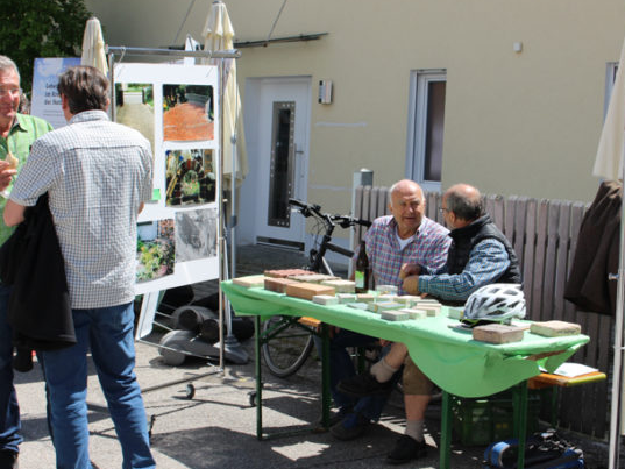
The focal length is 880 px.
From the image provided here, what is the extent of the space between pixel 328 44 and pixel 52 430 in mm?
8246

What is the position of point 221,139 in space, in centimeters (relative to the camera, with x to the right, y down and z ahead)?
(-65, -68, 632)

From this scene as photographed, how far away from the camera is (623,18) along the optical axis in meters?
8.21

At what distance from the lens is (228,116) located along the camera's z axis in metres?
7.65

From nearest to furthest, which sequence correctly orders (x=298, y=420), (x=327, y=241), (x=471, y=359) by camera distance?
1. (x=471, y=359)
2. (x=298, y=420)
3. (x=327, y=241)

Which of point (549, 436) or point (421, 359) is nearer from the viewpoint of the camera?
point (421, 359)

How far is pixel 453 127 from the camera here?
989 centimetres

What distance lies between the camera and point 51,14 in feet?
49.2

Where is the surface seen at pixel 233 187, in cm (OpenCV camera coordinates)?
(-68, -40, 765)

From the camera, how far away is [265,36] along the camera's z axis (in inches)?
491

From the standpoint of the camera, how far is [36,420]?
17.9 ft

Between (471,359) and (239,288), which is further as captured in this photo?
(239,288)

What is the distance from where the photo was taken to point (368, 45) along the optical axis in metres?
10.9

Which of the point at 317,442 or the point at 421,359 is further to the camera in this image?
the point at 317,442

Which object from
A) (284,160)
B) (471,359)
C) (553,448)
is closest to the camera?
(471,359)

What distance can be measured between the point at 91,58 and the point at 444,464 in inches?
212

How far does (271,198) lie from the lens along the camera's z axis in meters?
13.0

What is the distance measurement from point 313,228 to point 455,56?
2.95 meters

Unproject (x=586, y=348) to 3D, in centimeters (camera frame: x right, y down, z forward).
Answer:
(166, 69, 533)

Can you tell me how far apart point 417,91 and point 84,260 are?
7.23m

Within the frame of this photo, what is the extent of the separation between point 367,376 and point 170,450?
3.91ft

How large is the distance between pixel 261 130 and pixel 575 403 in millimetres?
8395

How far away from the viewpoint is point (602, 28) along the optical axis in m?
8.39
